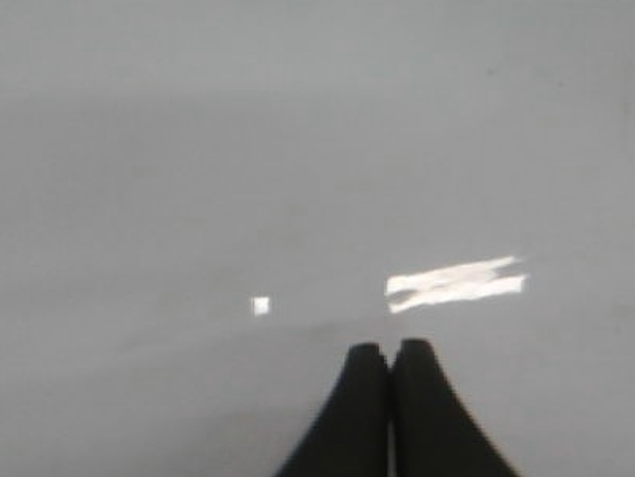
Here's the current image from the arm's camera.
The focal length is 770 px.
Where along the depth axis is the spot at (439, 67), counting from the camera (metres)? No need to be exact.
0.15
Work out whether the spot at (425, 433) or the spot at (589, 98) is the more distant one.
spot at (589, 98)
Report the depth value at the spot at (281, 131). Report lengths in metres. No need to be exact.
0.15
Depth estimate for the spot at (166, 32), please. Report lengths in metres. No need to be exact.
0.15
